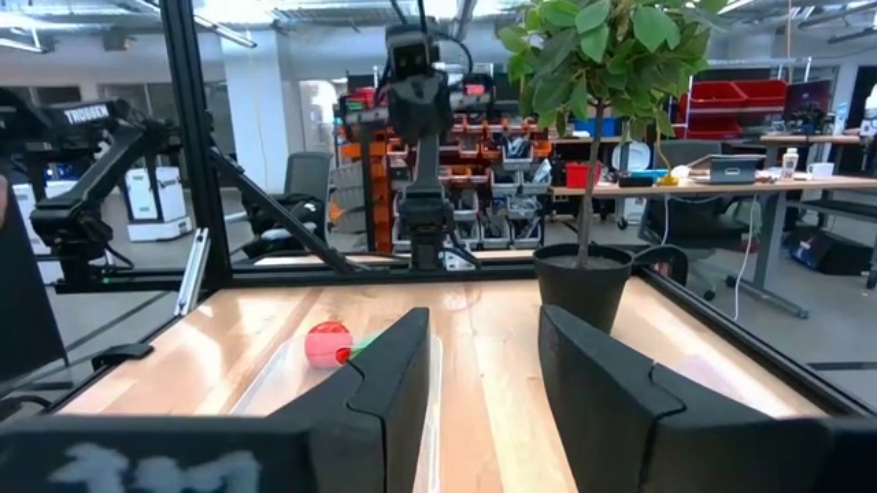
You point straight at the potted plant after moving 0.14 meters to the right and 0.08 meters up.
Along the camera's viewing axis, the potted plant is 0.39 meters out.
